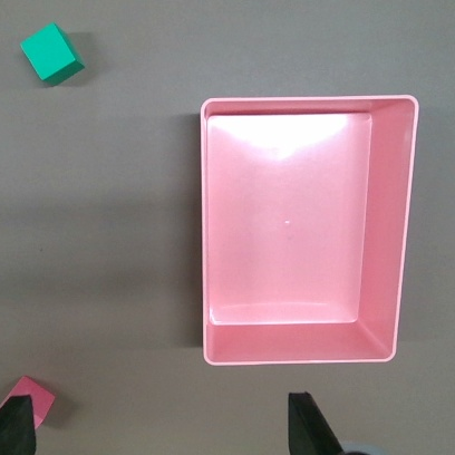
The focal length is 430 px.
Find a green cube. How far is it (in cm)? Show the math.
Location: (49, 50)
Edge pixels: (33, 66), (70, 43)
Size in pixels = sqrt((70 - 33)**2 + (66 - 43)**2) = 44 px
Physical size ~ 5.2 cm
Distance from the camera = focal length * physical size / size in pixels = 430 * 5.2 / 44 = 50.8 cm
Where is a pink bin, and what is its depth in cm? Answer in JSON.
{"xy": [307, 176], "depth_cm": 58.8}
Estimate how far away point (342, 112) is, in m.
0.561
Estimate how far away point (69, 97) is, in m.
0.568
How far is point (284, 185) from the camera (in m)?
0.591
